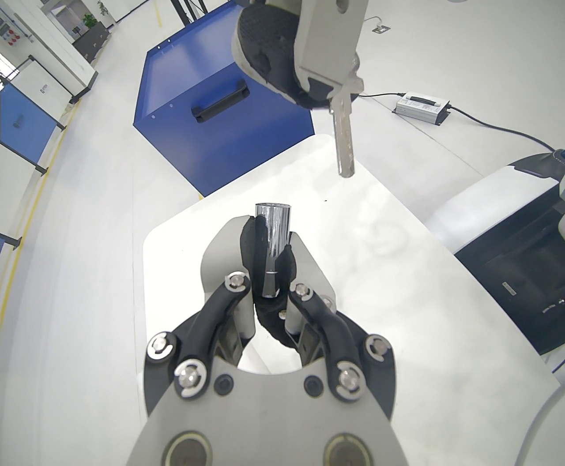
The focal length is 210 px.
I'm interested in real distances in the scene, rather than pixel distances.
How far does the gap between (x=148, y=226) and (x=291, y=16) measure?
175.7 cm

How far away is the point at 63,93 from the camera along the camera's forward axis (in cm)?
410.1

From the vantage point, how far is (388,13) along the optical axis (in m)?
1.859

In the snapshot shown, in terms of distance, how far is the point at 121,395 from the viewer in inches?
40.86

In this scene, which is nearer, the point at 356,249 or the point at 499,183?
the point at 356,249

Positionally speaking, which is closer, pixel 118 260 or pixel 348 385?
pixel 348 385

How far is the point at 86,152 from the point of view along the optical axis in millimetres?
2751

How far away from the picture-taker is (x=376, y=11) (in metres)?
1.951

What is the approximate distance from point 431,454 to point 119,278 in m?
1.734

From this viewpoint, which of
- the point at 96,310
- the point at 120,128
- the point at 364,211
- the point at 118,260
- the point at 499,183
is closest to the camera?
the point at 364,211

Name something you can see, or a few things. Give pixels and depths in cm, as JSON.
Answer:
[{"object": "silver key", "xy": [344, 137], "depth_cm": 9.1}, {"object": "grey power box", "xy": [423, 107], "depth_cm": 115.5}, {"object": "blue cabinet", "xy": [212, 110], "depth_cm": 47.6}, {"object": "lock", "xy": [274, 247], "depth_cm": 10.9}]

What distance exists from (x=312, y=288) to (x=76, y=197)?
3097mm

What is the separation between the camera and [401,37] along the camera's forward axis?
162.4cm

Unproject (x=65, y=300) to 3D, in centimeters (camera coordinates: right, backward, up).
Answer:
(-158.6, -153.9, -49.3)

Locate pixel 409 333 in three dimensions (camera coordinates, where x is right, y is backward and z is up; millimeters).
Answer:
(205, -303, -144)

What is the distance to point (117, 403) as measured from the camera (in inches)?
40.40

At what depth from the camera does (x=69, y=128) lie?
12.131 ft

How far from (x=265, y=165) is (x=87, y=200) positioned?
8.075 feet
